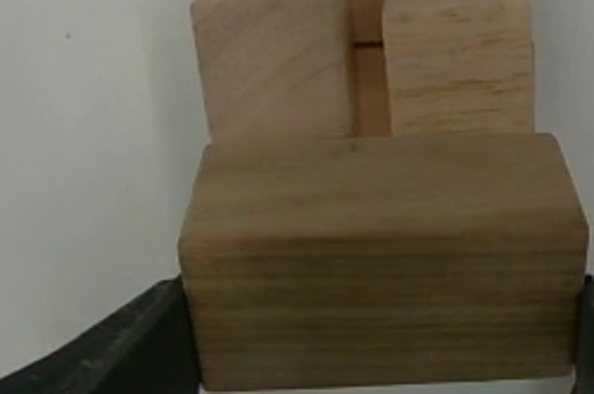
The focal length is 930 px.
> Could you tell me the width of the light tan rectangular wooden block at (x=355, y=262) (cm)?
4.0 cm wide.
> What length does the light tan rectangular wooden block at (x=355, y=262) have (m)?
Somewhere around 0.060 m.
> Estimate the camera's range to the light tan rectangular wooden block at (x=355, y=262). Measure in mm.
Approximately 138 mm.
